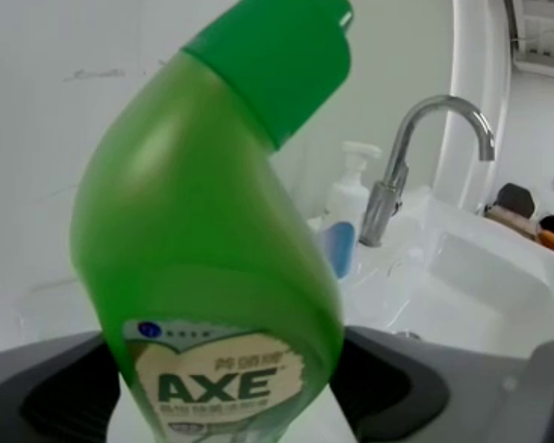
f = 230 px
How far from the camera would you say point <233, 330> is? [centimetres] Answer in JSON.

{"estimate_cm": 6}

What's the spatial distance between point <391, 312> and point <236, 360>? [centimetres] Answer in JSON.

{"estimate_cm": 38}

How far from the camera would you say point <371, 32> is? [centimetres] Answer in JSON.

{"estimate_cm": 48}

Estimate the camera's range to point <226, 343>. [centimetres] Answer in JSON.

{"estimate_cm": 6}

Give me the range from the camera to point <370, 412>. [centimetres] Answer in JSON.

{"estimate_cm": 7}

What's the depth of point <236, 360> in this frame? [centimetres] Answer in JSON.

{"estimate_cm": 6}

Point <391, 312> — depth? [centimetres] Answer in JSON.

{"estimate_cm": 37}

